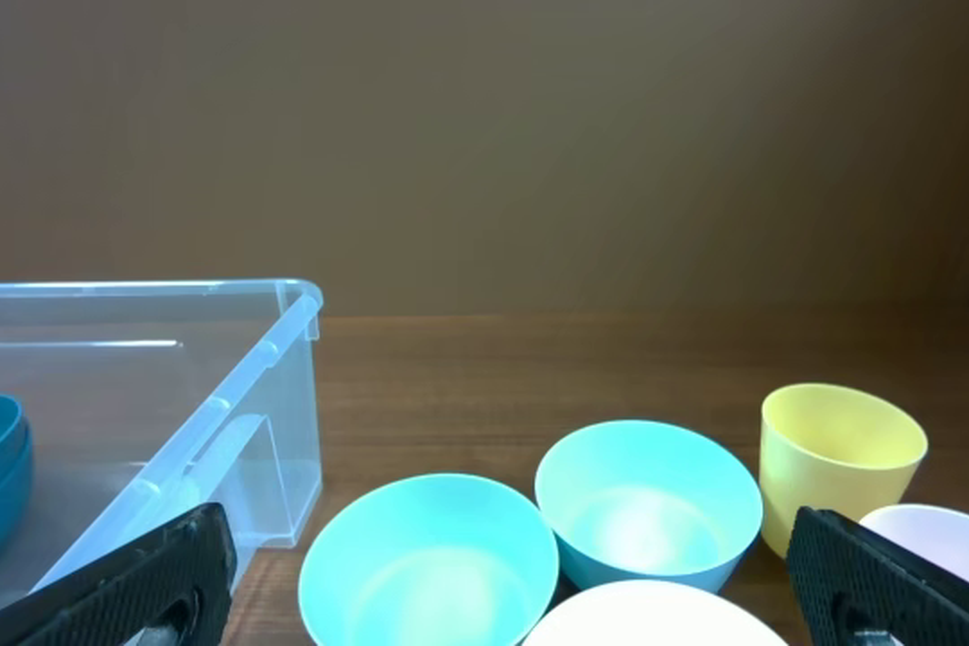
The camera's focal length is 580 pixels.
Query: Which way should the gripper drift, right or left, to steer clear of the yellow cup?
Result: Left
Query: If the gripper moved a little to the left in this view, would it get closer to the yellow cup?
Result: No
